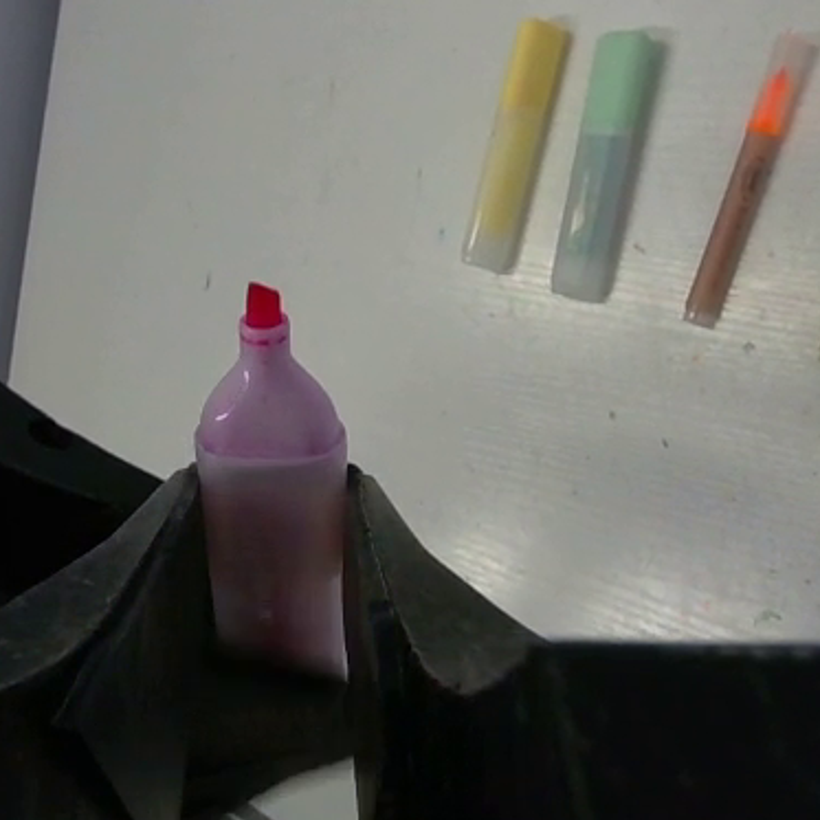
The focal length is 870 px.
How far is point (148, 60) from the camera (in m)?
0.612
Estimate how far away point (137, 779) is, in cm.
8.6
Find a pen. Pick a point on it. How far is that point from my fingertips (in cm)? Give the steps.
Where the fingertips would meet: at (274, 494), depth: about 14.9 cm
Pen: at (794, 51), depth: about 34.8 cm
Ahead = object depth - fingertip depth = 34.8 - 14.9 = 19.9 cm
Right of the fingertips: about 20.4 cm
Down from the fingertips: about -15.4 cm
Distance = sqrt(ahead^2 + right^2 + down^2) = sqrt(19.9^2 + 20.4^2 + (-15.4)^2) = 32.4 cm
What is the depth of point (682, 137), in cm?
37.5
